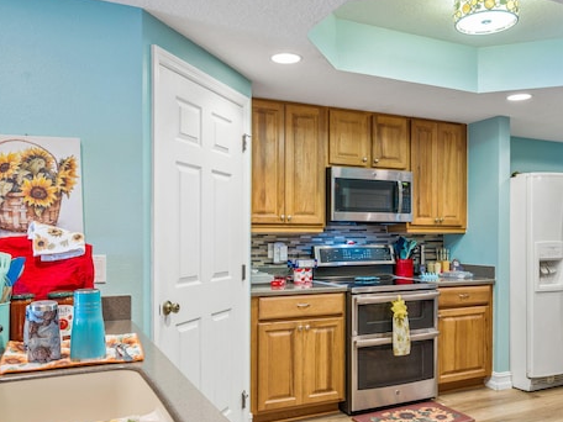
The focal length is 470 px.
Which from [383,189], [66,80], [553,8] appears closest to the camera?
[66,80]

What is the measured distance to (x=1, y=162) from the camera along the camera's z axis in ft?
6.13

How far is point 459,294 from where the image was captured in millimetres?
3606

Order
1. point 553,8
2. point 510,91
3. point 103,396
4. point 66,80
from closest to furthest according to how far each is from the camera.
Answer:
point 103,396 < point 66,80 < point 553,8 < point 510,91

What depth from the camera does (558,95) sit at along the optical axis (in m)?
3.14

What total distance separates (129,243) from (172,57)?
2.93ft

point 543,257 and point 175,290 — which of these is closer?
point 175,290

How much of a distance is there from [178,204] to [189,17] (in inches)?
33.4

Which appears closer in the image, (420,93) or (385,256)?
(420,93)

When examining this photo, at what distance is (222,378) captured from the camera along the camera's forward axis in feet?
8.65

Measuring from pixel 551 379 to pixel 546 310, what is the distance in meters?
0.59

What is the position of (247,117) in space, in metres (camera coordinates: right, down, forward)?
(-0.21, -0.57, 2.94)

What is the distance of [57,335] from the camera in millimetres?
1401

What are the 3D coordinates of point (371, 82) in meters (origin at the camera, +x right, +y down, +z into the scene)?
(0.57, -0.81, 2.96)

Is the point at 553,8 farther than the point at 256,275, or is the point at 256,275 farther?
the point at 256,275

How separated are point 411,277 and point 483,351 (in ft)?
2.67

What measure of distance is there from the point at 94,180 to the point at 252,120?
1.53m

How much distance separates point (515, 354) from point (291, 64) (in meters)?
2.87

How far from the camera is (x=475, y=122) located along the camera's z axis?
400cm

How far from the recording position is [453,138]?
402 cm

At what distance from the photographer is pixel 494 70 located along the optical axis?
121 inches

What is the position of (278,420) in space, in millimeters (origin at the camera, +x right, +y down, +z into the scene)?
(-19, 1395, 3087)

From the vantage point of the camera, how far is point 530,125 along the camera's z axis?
3999 millimetres
